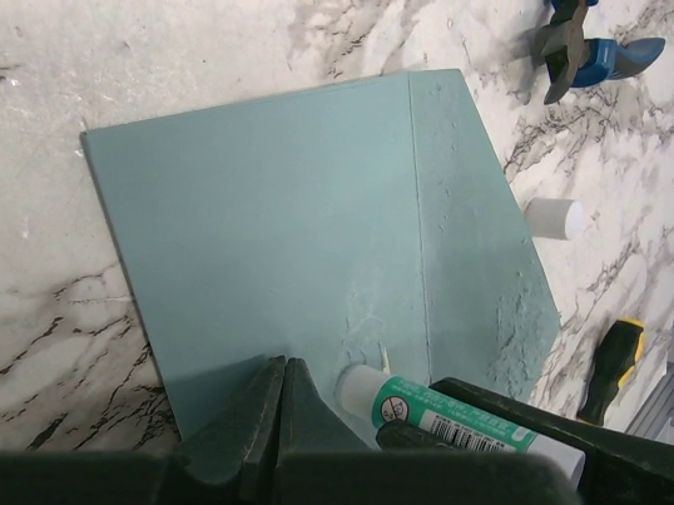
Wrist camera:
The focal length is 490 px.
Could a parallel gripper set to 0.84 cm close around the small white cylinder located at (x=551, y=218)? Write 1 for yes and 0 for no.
0
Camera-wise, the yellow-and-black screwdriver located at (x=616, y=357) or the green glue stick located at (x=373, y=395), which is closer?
green glue stick
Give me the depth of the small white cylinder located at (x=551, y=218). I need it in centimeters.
23.8
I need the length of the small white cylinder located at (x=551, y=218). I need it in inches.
1.2
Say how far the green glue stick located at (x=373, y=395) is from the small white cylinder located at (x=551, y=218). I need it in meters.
0.142
